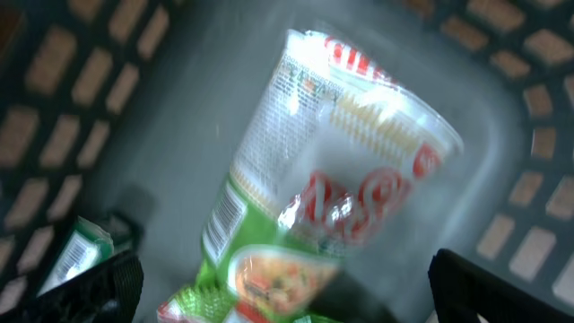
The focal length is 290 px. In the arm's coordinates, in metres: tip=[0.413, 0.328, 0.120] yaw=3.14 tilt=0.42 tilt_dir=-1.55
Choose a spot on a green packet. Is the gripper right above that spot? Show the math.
Green packet: at (88, 249)
Where the gripper would land: (286, 241)
Gap right in the picture ≈ -0.110 m
Gap up in the picture ≈ -0.017 m
Picture right, in the arm's axes = (cos(yaw), sin(yaw)) = (cos(3.14), sin(3.14)) = (-1.000, 0.002)
Picture up, in the arm's axes = (-sin(yaw), cos(yaw)) = (-0.002, -1.000)
Move = gap right * picture right + gap up * picture up = -0.110 * (-1.000, 0.002) + (-0.017) * (-0.002, -1.000) = (0.110, 0.017) m
New position = tip + move = (0.413, 0.328) + (0.110, 0.017) = (0.523, 0.345) m
Length of the move = sqrt(0.110^2 + 0.017^2) = 0.111 m
Lined up (within 0.02 m)? 0.111 >= 0.02, so no
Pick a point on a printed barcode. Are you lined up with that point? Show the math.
Printed barcode: at (228, 213)
Where the gripper would land: (286, 241)
Gap right in the picture ≈ -0.026 m
Gap up in the picture ≈ 0.009 m
Picture right, in the arm's axes = (cos(yaw), sin(yaw)) = (cos(3.14), sin(3.14)) = (-1.000, 0.002)
Picture up, in the arm's axes = (-sin(yaw), cos(yaw)) = (-0.002, -1.000)
Move = gap right * picture right + gap up * picture up = -0.026 * (-1.000, 0.002) + 0.009 * (-0.002, -1.000) = (0.026, -0.009) m
New position = tip + move = (0.413, 0.328) + (0.026, -0.009) = (0.439, 0.319) m
Length of the move = sqrt(0.026^2 + (-0.009)^2) = 0.028 m
Lined up (within 0.02 m)? 0.028 >= 0.02, so no
